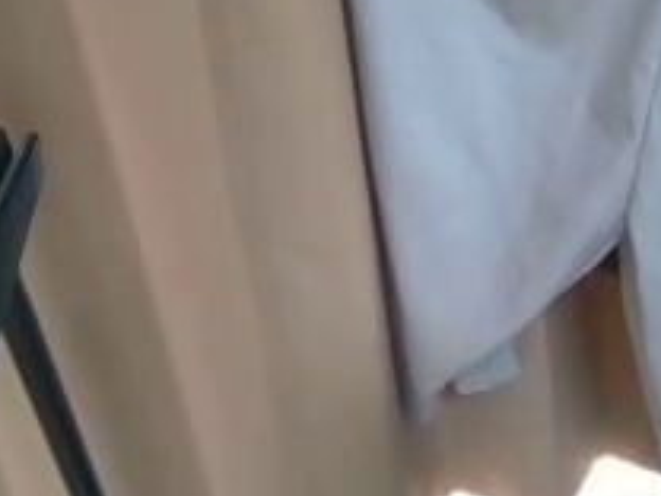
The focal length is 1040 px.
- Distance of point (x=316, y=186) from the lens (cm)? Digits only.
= 77
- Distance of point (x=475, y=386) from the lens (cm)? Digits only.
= 90
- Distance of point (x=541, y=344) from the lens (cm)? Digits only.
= 96
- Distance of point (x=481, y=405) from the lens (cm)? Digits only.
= 103
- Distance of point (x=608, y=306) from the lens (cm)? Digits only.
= 95
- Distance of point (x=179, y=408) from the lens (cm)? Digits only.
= 103
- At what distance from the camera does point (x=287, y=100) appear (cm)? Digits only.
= 72
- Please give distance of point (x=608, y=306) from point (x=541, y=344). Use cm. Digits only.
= 7
